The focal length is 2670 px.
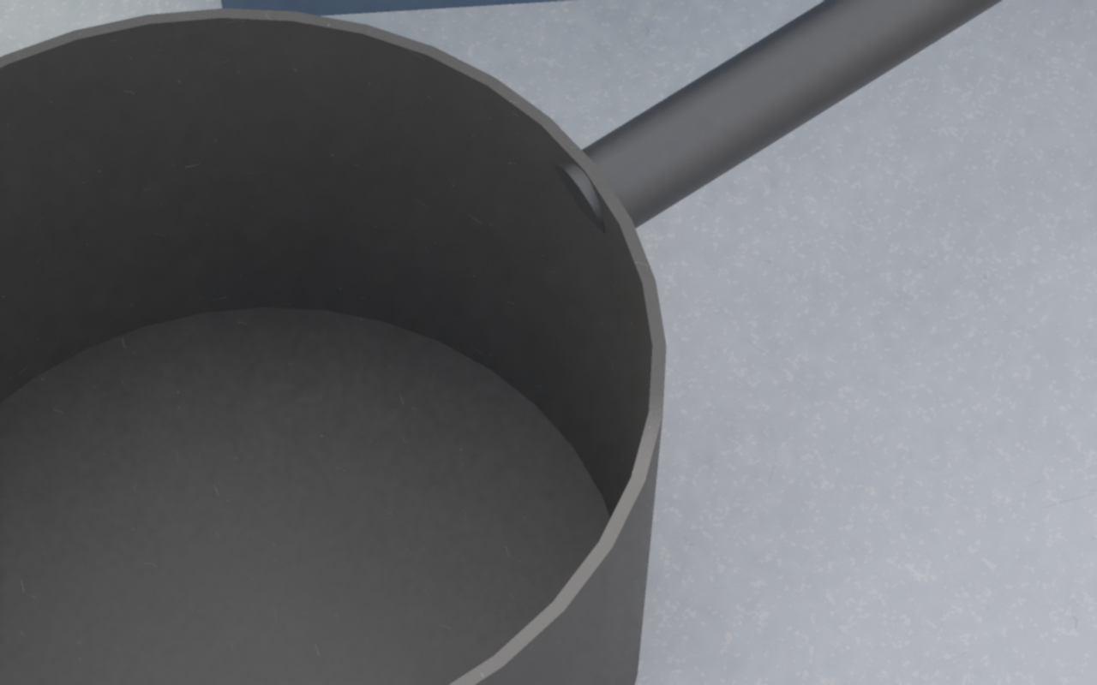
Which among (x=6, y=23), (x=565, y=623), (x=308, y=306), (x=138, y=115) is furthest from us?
(x=6, y=23)

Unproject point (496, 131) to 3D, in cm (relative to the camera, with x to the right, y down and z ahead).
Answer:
(-1.2, -4.9, 62.3)

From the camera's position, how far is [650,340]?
57.4cm

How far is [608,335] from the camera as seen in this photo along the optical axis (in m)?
0.626

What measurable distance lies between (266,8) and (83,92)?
148 mm

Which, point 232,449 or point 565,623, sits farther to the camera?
point 232,449

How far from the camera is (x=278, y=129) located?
65.6 centimetres

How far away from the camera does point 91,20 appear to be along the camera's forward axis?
78.0 cm

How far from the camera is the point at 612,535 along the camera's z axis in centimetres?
54.3

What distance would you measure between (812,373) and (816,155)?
0.075 m

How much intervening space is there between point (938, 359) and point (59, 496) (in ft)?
0.763

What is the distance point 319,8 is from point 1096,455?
260mm

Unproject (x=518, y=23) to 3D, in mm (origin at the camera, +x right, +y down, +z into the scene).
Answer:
(-9, -93, 778)

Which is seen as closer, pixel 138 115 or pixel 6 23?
pixel 138 115

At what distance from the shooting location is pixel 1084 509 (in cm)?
68.1

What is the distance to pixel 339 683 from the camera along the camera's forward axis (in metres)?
0.648

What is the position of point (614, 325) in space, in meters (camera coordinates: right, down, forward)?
(0.015, -0.004, 0.618)

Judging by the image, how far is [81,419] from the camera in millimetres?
694

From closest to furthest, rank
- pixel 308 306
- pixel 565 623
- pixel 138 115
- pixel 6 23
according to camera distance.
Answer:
1. pixel 565 623
2. pixel 138 115
3. pixel 308 306
4. pixel 6 23

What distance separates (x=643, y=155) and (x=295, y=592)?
0.148 metres

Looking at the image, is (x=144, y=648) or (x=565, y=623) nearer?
(x=565, y=623)

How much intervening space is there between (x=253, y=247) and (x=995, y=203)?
0.206m

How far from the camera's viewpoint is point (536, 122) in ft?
1.990
